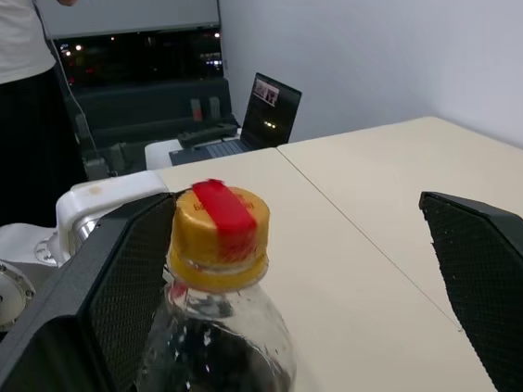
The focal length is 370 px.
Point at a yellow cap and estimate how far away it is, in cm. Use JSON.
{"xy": [212, 259], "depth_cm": 9.7}
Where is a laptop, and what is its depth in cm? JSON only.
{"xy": [274, 102], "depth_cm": 89.3}
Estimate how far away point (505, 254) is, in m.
0.068
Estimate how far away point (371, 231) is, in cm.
43.4
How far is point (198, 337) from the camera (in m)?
0.112
